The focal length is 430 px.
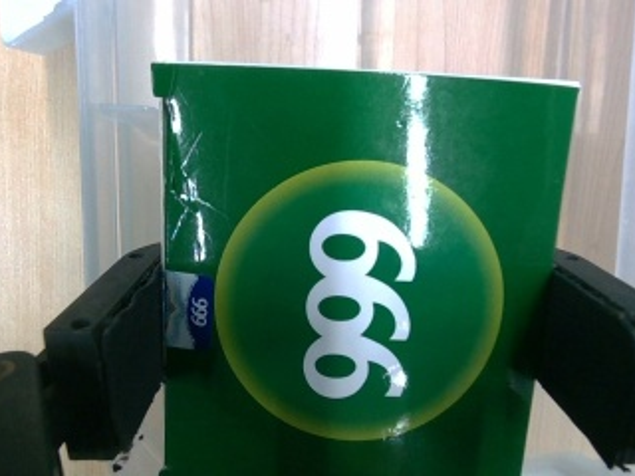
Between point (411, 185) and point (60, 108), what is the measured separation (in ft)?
0.565

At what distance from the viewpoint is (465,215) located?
77 mm

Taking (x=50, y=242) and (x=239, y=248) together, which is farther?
(x=50, y=242)

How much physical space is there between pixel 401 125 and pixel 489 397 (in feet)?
0.177

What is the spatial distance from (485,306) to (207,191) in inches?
2.14

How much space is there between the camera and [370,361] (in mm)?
80

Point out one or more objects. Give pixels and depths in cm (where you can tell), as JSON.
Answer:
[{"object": "box", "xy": [364, 268], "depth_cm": 7.7}, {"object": "clear wall", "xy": [110, 127]}]

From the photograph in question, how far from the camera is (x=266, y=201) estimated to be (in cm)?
7.6

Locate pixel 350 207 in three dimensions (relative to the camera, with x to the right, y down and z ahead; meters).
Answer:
(0.006, -0.005, 0.075)

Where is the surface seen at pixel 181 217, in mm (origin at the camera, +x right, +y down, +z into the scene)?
(-24, -4, 77)

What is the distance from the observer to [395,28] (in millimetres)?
196

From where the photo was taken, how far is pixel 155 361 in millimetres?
79

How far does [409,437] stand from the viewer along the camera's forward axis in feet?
0.272

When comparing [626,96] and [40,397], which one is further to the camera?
[626,96]

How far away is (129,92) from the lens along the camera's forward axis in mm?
184

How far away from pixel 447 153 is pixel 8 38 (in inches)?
5.13

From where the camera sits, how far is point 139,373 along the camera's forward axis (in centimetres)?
7.3

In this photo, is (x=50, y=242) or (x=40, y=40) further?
(x=50, y=242)
